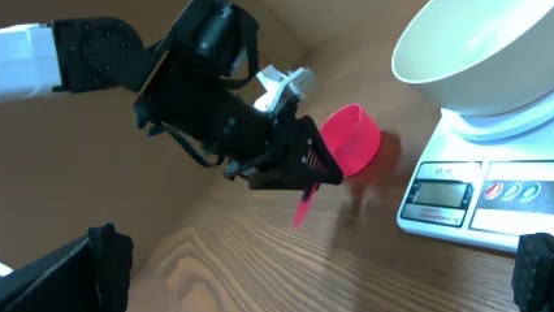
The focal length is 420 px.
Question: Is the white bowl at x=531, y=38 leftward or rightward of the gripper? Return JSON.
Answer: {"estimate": "right"}

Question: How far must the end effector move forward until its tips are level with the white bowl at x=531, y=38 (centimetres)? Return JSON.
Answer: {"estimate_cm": 17.8}

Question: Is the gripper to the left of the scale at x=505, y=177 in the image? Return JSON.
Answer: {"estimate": true}

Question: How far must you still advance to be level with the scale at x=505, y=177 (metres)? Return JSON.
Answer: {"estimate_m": 0.176}

